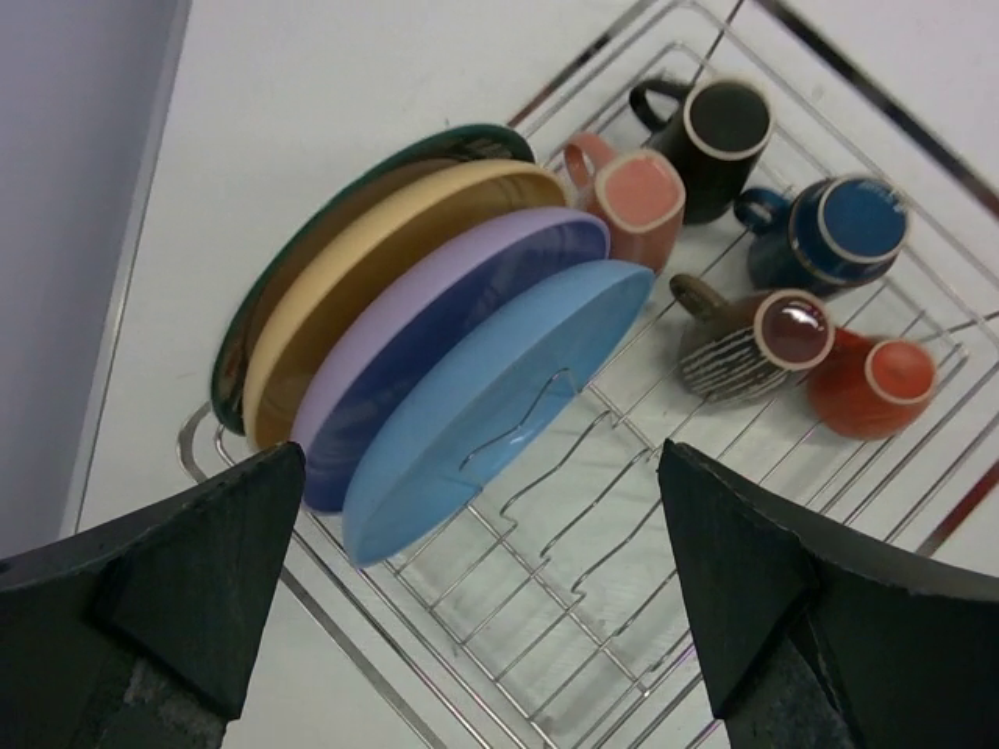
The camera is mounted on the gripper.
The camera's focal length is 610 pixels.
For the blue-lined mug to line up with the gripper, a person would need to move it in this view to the left.
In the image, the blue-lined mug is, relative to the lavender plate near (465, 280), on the right.
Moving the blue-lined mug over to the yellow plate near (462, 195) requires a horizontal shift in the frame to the left.
